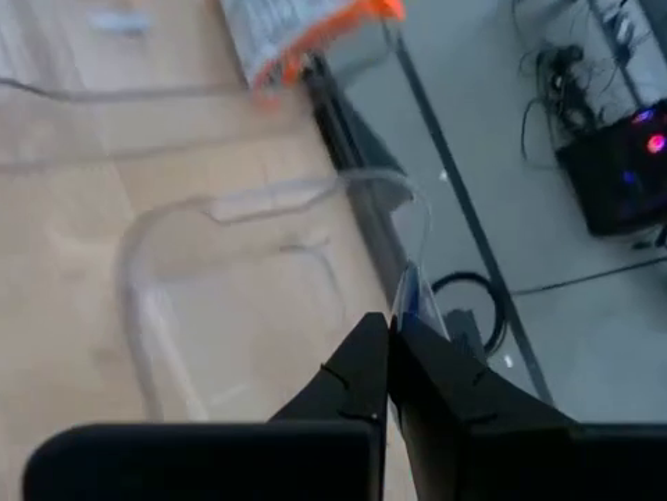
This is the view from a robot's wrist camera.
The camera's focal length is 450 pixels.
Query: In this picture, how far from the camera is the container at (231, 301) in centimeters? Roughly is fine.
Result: about 30 centimeters
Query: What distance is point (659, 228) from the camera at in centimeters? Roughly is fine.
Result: about 229 centimeters
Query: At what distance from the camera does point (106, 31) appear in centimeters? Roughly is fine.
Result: about 30 centimeters
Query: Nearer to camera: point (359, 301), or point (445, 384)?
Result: point (445, 384)
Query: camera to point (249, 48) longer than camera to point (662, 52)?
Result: no
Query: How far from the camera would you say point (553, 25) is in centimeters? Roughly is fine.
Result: about 244 centimeters
